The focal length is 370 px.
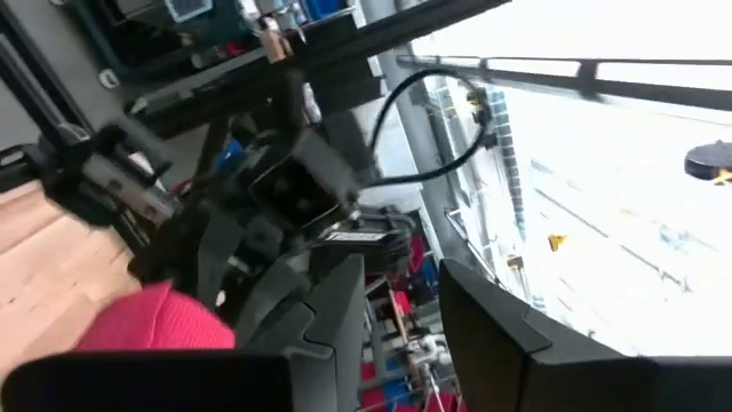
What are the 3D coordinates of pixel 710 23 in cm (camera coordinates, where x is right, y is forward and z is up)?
(119.9, 128.5, 64.8)

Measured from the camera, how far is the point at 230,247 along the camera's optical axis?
0.182 metres

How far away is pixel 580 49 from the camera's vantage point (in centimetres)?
184.1

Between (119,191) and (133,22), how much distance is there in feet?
8.366

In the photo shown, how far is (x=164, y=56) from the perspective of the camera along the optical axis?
2121mm

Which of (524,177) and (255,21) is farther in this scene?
(524,177)

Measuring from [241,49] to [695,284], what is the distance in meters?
3.450

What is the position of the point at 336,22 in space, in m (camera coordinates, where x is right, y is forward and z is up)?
(-0.344, 4.061, 2.057)

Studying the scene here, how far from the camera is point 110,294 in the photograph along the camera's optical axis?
49.3cm

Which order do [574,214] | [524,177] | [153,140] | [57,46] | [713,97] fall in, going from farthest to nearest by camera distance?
[524,177]
[574,214]
[57,46]
[713,97]
[153,140]

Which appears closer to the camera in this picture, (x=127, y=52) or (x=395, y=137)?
(x=127, y=52)

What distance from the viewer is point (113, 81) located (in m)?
2.099

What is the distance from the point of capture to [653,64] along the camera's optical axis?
1.367 metres

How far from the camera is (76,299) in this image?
44.1 centimetres

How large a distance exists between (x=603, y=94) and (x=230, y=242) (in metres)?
1.890

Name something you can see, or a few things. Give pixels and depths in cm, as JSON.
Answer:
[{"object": "roll", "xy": [160, 330], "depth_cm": 11.3}]

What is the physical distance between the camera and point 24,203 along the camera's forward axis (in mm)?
425

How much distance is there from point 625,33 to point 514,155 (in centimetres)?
247.7
